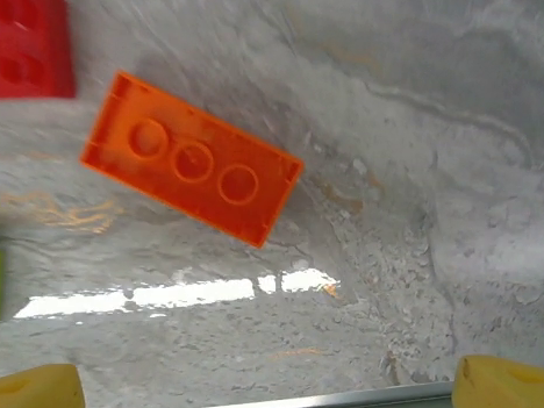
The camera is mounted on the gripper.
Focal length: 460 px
Prompt: how about the orange oblong brick near column 192, row 159, up or down from the gripper axis in the gripper cam?
Response: Up

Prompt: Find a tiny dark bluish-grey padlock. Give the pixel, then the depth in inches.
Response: I can't tell, because I don't see any tiny dark bluish-grey padlock.

